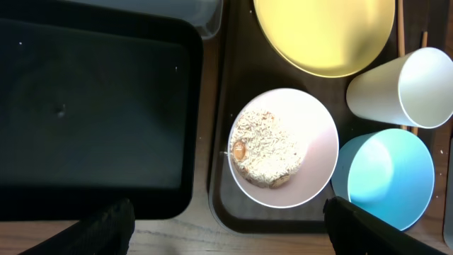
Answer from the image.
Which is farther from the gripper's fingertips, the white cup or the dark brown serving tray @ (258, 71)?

The white cup.

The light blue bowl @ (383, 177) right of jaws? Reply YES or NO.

YES.

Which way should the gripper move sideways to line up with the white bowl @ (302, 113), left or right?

Right.

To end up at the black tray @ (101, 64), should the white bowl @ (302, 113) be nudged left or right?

Left.

